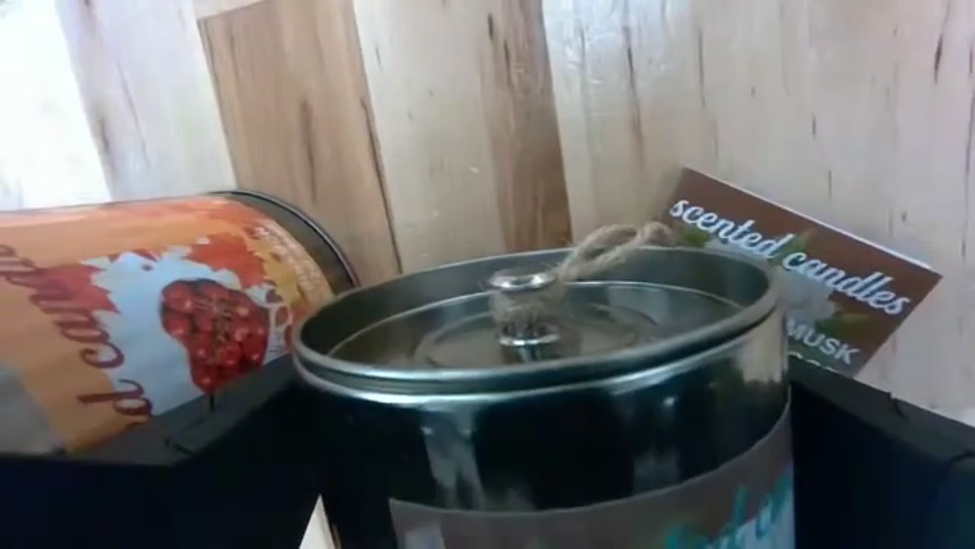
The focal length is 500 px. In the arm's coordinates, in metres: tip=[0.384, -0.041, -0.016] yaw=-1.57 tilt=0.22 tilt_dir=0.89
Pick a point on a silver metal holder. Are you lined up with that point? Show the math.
Silver metal holder: at (549, 383)
Where the gripper would land: (537, 365)
Offset right in the image: about 0.006 m
Offset up in the image: about 0.017 m, ignoring height (the point only appears below the landing spot because of the viewpoint)
Image right, in the arm's axes = (cos(yaw), sin(yaw)) = (cos(-1.57), sin(-1.57)) = (0.001, -1.000)
Image up, in the arm's axes = (-sin(yaw), cos(yaw)) = (1.000, 0.001)
Move = offset right * image right + offset up * image up = 0.006 * (0.001, -1.000) + 0.017 * (1.000, 0.001) = (0.017, -0.006) m
New position = tip + move = (0.384, -0.041) + (0.017, -0.006) = (0.401, -0.047) m
Length of the move = sqrt(0.017^2 + (-0.006)^2) = 0.018 m
Lined up (within 0.02 m)? 0.018 < 0.02, so yes
